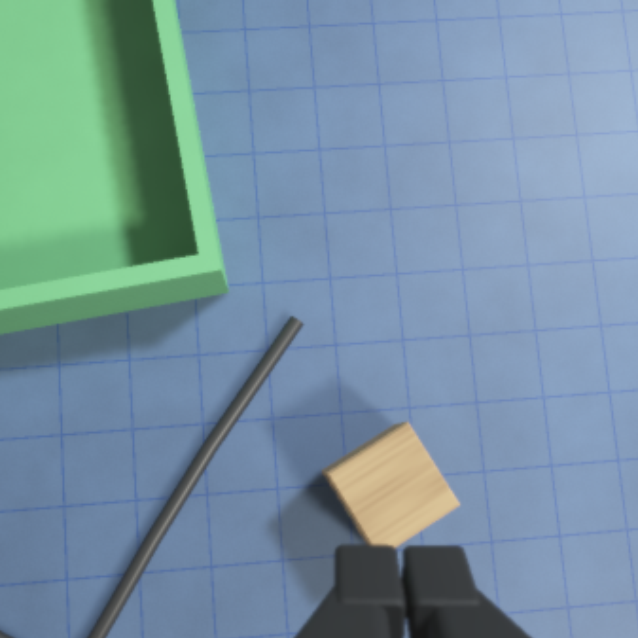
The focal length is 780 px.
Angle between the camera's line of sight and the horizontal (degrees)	80°
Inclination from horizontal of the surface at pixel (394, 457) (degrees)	0°
